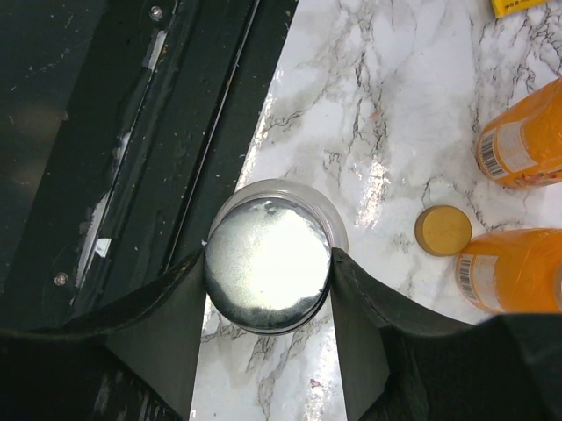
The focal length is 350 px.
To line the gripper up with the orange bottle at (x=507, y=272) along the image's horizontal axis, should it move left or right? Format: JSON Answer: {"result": "right"}
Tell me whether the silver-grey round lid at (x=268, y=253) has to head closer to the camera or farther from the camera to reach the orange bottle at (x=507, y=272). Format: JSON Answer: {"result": "farther"}
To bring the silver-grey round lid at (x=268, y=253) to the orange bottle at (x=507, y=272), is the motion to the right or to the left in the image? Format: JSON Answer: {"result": "right"}
